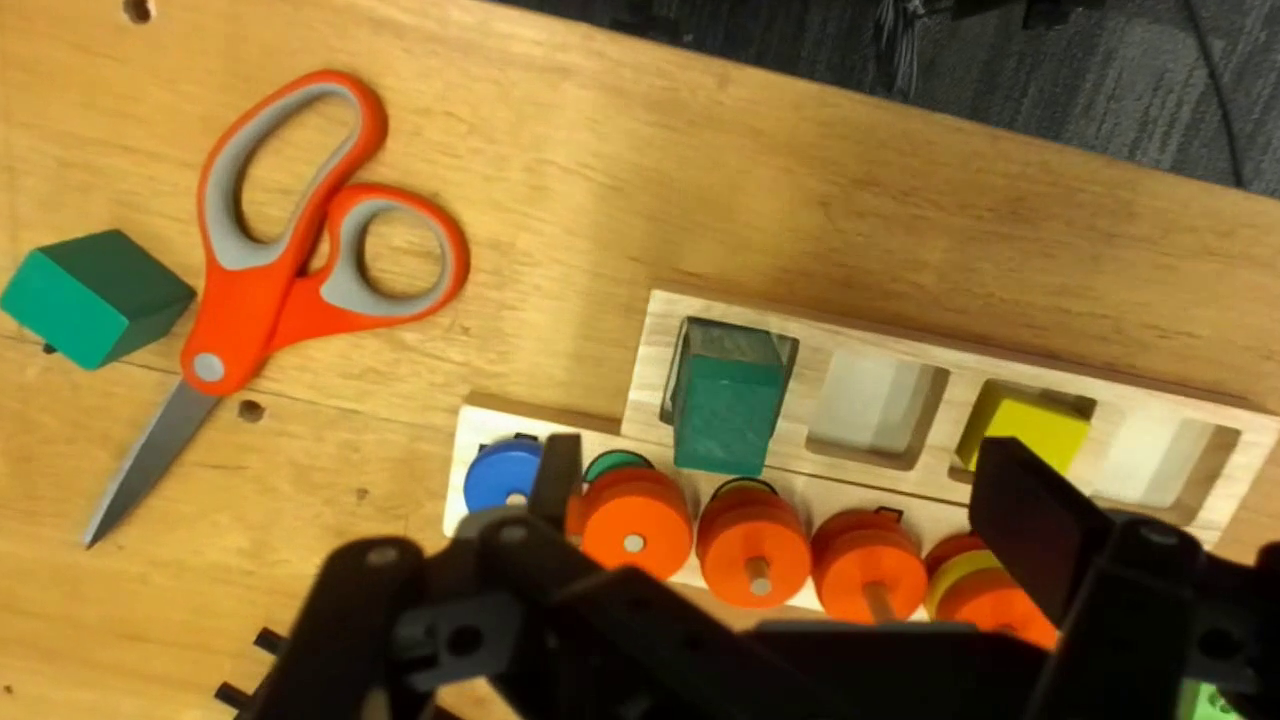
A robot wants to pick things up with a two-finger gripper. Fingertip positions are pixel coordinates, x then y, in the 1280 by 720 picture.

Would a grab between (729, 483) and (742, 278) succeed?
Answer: Yes

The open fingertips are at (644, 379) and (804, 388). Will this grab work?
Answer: Yes

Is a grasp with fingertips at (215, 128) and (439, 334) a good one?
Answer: Yes

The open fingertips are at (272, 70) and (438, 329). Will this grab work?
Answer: Yes

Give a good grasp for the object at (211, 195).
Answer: [[238, 88], [392, 346]]

